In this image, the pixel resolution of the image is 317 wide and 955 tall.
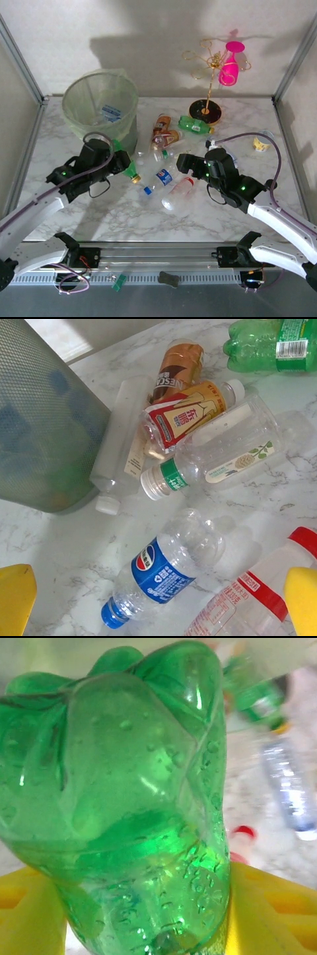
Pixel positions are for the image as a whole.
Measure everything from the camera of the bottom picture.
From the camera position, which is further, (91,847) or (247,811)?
(247,811)

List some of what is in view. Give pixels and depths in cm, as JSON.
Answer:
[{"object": "green bottle", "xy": [116, 803], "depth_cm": 6.1}]

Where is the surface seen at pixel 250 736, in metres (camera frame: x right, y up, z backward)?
(0.162, 0.106, -0.469)

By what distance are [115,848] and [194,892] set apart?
26 mm

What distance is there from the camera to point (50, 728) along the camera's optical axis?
2.32 inches

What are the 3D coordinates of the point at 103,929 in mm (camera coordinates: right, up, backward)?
(-15, -37, -70)

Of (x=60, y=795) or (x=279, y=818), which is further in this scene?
(x=279, y=818)

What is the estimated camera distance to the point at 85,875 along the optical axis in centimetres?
6.5

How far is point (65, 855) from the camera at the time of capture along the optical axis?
0.062 m

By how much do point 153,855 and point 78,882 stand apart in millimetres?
21

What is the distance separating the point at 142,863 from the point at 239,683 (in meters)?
0.410

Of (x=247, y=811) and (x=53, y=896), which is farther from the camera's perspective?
(x=247, y=811)

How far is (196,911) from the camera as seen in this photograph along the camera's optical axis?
71 millimetres

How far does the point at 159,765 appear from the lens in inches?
2.39

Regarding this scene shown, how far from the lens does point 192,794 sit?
68mm

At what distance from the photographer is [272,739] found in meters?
0.510

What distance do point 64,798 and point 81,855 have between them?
0.015 meters

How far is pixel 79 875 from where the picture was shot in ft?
0.214
